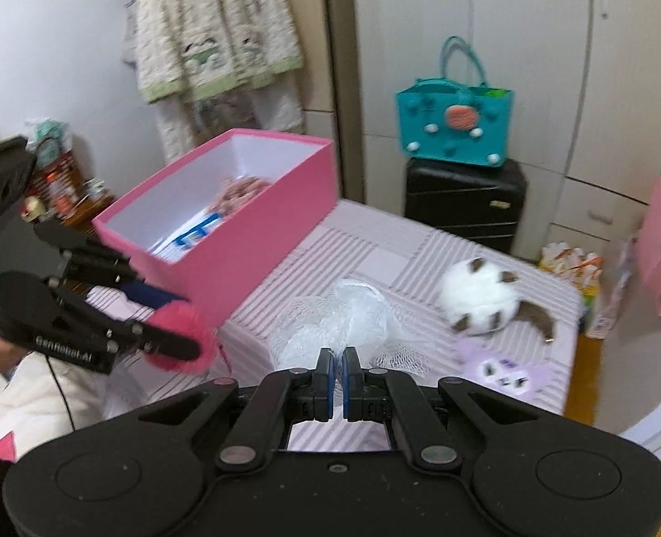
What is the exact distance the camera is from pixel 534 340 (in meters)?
0.32

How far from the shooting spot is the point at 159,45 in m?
0.71

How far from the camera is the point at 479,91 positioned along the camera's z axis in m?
0.80

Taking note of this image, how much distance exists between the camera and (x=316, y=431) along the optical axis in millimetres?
275

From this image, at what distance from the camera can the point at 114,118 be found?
119.3cm

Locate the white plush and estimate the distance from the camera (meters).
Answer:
[478, 302], 0.307 meters

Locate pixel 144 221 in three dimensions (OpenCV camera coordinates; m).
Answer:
(-0.271, -0.070, 0.442)

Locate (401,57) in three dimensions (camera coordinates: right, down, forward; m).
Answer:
(0.212, -0.644, 0.880)

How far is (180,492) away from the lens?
41mm

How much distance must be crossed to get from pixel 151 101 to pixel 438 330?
94.8cm

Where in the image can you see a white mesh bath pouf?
(343, 325)

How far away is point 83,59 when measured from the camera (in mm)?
934

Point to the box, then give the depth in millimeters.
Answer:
(270, 238), 400 millimeters

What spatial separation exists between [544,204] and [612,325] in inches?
20.21

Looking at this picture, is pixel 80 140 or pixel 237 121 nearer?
pixel 80 140

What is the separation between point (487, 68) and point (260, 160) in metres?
0.73

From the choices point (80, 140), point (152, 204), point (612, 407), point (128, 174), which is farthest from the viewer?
point (128, 174)

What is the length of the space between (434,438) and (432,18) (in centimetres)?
106.0

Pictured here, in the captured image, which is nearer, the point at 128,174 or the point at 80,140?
the point at 80,140

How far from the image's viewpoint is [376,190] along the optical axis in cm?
124.2

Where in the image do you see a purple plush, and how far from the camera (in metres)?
[503,370], 0.262 metres
